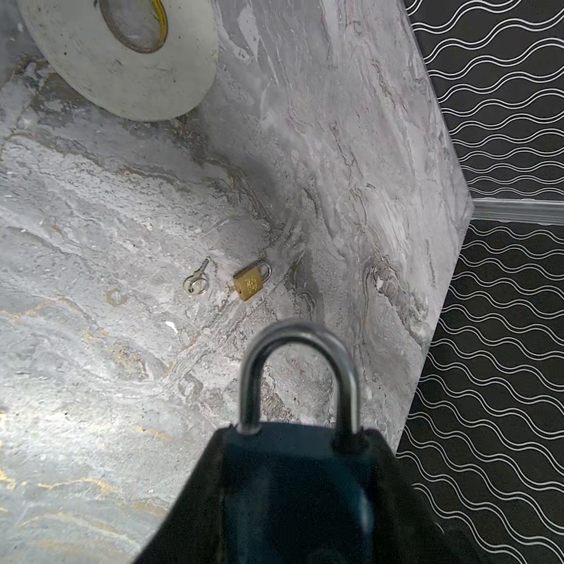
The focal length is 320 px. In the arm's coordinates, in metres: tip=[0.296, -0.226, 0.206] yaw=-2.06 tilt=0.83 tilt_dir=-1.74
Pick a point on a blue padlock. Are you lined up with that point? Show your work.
Blue padlock: pixel (298, 487)
Spot straight below the gripper: (100, 296)
Gap right in the picture ~ -0.017 m (measured parallel to the ground, though from here the point appears right of the landing spot)
Gap up in the picture ~ 0.010 m (measured parallel to the ground, though from here the point appears below the landing spot)
Picture right, in the arm's axes = (cos(yaw), sin(yaw)) = (cos(-2.06), sin(-2.06)) = (-0.470, -0.883)
Picture up, in the arm's axes = (-sin(yaw), cos(yaw)) = (0.883, -0.470)
Move = gap right * picture right + gap up * picture up = -0.017 * (-0.470, -0.883) + 0.010 * (0.883, -0.470) = (0.017, 0.010) m
Goal = tip + move = (0.296, -0.226) + (0.017, 0.010) = (0.313, -0.216) m
Length of the move = sqrt(0.017**2 + 0.010**2) = 0.01972 m
Lined up (within 0.02 m)? 0.01972 < 0.02, so yes
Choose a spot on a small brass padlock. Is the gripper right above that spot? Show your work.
Small brass padlock: pixel (249, 285)
Spot straight below the gripper: (100, 296)
Gap right in the picture ~ 0.120 m
Gap up in the picture ~ -0.014 m (measured parallel to the ground, though from here the point appears above the landing spot)
Picture right, in the arm's axes = (cos(yaw), sin(yaw)) = (cos(-2.06), sin(-2.06)) = (-0.470, -0.883)
Picture up, in the arm's axes = (-sin(yaw), cos(yaw)) = (0.883, -0.470)
Move = gap right * picture right + gap up * picture up = 0.120 * (-0.470, -0.883) + (-0.014) * (0.883, -0.470) = (-0.069, -0.099) m
Goal = tip + move = (0.296, -0.226) + (-0.069, -0.099) = (0.227, -0.325) m
Length of the move = sqrt((-0.069)**2 + (-0.099)**2) = 0.121 m
Lined up (within 0.02 m)? 0.121 >= 0.02, so no
